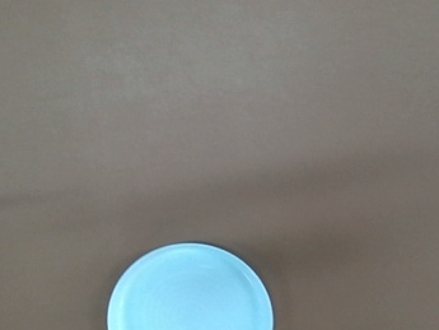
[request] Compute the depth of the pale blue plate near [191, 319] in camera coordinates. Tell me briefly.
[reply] Looks like 55.1 centimeters.
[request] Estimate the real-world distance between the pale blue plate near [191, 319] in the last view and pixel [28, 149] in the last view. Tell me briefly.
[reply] About 26.0 centimeters, straight-line.
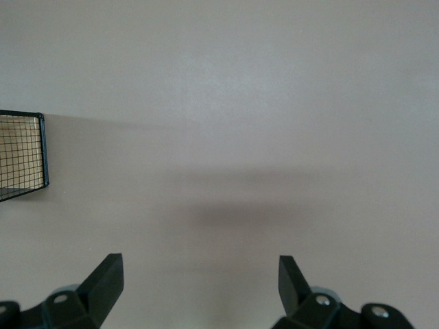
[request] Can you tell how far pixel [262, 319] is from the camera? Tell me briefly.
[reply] Close to 60.5 centimeters.
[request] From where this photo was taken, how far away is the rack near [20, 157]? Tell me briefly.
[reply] It's 53.1 centimeters away.
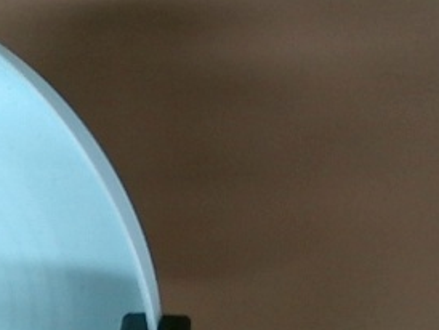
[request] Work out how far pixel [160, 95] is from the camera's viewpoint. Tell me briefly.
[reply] 40.0 centimeters, roughly.
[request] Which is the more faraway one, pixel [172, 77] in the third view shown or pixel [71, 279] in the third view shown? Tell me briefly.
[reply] That would be pixel [172, 77] in the third view shown.
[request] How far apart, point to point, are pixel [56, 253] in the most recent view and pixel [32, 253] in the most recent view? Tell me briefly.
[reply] Just about 0.9 centimeters.
